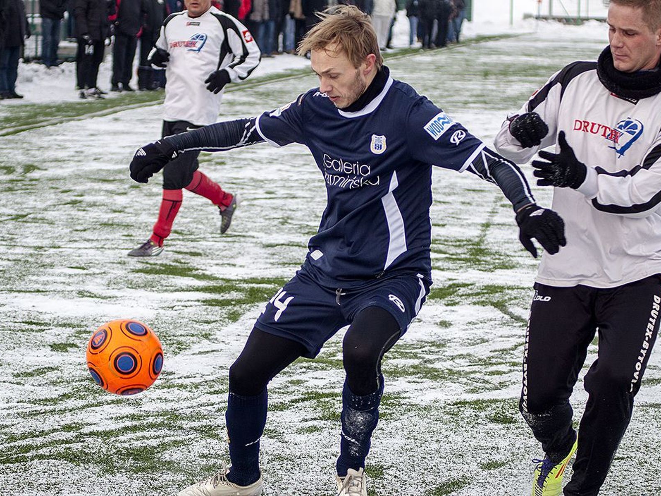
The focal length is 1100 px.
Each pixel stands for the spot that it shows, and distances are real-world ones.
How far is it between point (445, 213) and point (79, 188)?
351 cm

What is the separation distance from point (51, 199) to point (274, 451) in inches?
242

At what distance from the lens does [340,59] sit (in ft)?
12.5

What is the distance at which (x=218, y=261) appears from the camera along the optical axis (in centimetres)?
795

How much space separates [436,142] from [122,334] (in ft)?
4.86

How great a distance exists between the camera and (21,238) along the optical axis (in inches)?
339

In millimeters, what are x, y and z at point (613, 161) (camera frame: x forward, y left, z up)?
(3759, -963, 294)

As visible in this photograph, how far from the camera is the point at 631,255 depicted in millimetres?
3750

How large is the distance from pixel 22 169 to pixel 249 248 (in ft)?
13.4

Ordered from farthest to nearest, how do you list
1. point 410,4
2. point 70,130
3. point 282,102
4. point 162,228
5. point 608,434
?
point 410,4
point 282,102
point 70,130
point 162,228
point 608,434

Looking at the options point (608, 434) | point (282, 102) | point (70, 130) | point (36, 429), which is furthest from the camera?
point (282, 102)

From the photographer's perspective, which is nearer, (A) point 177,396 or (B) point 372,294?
(B) point 372,294

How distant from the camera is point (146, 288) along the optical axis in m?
7.17

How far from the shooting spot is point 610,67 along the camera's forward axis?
373 cm

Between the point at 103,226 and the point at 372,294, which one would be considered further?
the point at 103,226

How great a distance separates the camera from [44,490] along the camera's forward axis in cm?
411

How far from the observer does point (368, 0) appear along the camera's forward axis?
28.0 meters

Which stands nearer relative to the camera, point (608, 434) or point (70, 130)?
point (608, 434)

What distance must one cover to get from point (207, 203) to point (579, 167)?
683cm

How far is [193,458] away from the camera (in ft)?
14.6

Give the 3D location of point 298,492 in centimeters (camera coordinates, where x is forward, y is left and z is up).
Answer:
(412, 12, -92)

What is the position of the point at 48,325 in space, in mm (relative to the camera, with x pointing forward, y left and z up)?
(6339, 1622, -445)

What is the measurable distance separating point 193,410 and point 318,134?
1575 millimetres
